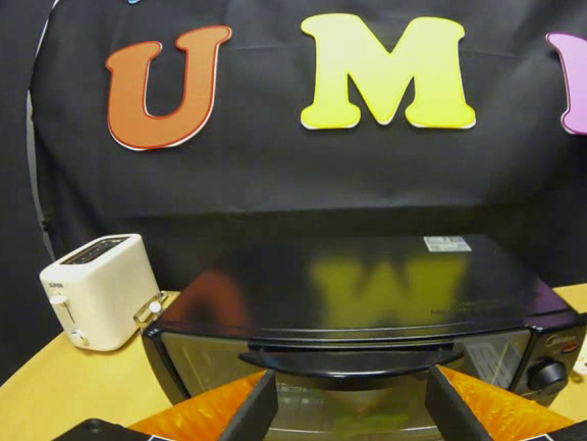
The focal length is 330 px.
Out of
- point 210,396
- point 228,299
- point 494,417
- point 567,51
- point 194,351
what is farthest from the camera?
point 567,51

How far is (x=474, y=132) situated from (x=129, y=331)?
0.713 metres

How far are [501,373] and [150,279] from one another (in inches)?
22.36

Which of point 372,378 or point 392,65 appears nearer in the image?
point 372,378

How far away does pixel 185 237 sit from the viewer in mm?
614

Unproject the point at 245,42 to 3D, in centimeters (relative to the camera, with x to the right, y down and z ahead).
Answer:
(-11.2, -39.1, 54.6)

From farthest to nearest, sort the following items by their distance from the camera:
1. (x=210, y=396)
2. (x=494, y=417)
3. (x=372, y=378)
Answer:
(x=372, y=378)
(x=210, y=396)
(x=494, y=417)

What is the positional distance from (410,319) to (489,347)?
57 mm

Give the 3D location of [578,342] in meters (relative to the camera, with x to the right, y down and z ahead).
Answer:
(0.192, 0.096, 0.144)

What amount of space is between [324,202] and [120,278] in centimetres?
37.5

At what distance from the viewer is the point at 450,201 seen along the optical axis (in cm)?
53.9

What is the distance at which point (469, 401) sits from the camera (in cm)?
9.0

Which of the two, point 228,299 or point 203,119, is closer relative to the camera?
point 228,299

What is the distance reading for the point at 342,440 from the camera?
0.682ft

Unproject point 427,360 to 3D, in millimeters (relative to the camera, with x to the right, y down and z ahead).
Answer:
(70, 87, 150)

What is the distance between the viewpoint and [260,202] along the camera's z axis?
58.2 centimetres

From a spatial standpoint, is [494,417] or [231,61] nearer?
[494,417]

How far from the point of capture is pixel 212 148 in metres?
0.580

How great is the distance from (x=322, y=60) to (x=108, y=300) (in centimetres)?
57.6

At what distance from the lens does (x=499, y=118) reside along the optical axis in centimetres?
49.8

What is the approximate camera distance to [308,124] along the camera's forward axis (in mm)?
555

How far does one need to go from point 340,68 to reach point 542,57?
428mm

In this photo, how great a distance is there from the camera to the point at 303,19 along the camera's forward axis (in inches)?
20.54
